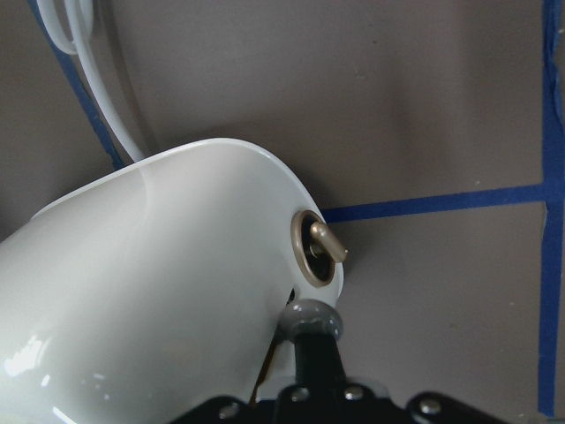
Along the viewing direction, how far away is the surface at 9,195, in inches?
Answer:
Roughly 12.4 in.
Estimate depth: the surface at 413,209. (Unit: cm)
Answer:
Roughly 22.7 cm from the viewpoint.
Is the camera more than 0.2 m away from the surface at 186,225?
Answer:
no
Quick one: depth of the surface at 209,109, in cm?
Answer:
Close to 22.7 cm.
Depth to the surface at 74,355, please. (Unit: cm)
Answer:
It's 12.0 cm away.
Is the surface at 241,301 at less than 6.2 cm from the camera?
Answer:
no
